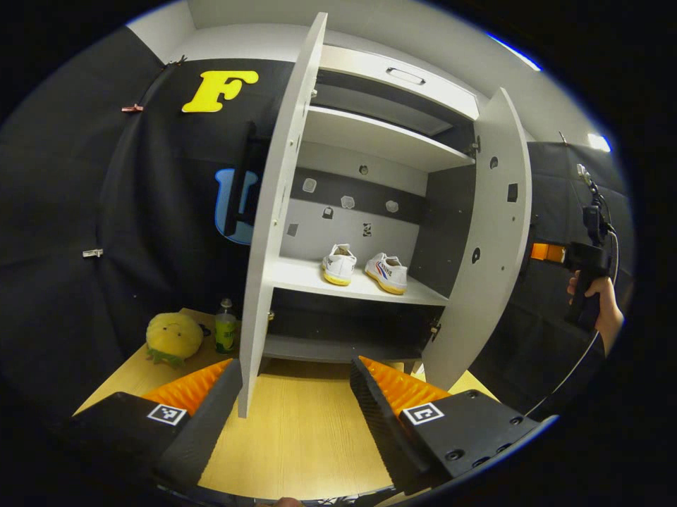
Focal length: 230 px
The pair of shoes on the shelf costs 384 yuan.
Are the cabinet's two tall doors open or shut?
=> Both open
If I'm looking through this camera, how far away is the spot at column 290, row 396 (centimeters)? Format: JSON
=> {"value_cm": 46.0}
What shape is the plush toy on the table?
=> It is round, like a ball.
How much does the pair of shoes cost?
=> 384 yuan
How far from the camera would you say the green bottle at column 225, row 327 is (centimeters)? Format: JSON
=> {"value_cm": 55.3}
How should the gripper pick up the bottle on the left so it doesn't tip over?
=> Grip its sides gently and lift straight up
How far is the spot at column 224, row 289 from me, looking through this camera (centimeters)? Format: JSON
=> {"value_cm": 75.4}
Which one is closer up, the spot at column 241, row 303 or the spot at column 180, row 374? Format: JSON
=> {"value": "spot at column 180, row 374"}
